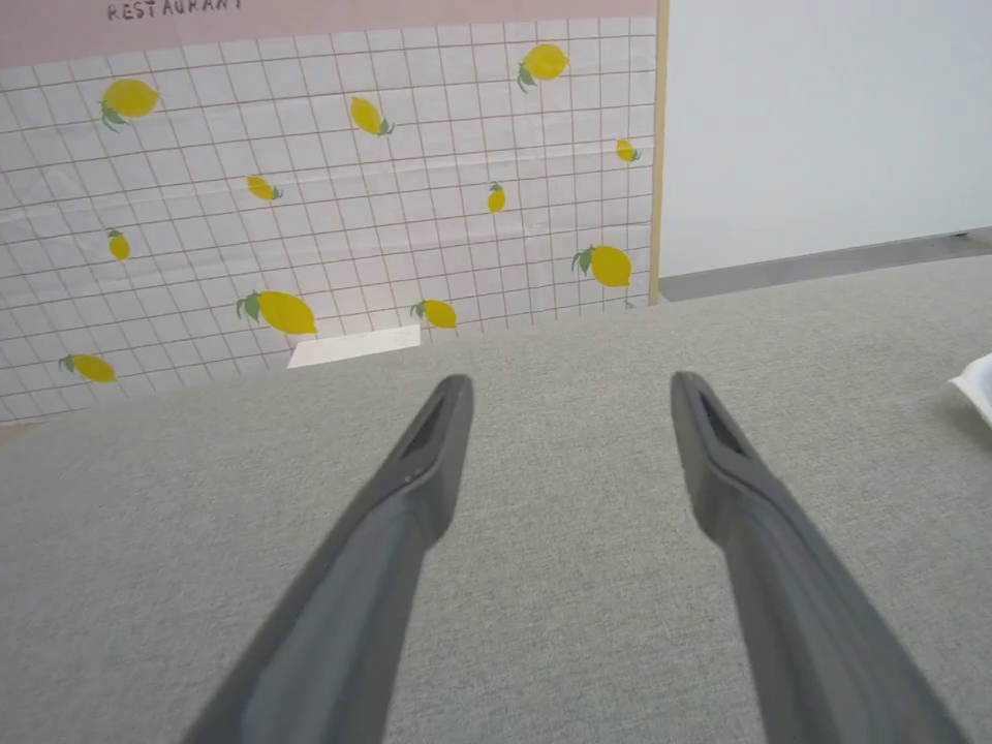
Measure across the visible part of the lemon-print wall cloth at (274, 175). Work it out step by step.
Actual span ≈ 47.5 cm
Opposite edges: (257, 39), (296, 342)
Apparent span = √((296 − 257)² + (342 − 39)²) = 305 px
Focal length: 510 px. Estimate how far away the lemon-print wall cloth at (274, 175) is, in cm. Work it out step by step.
Distance from the camera = focal length × actual span / apparent span = 510 × 47.5 / 305 = 79.4 cm
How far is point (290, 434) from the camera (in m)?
0.330
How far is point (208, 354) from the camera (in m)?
0.890
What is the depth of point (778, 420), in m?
0.303
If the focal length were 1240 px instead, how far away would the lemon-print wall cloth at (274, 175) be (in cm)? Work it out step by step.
Distance from the camera = focal length × actual span / apparent span = 1240 × 47.5 / 305 = 193.1 cm
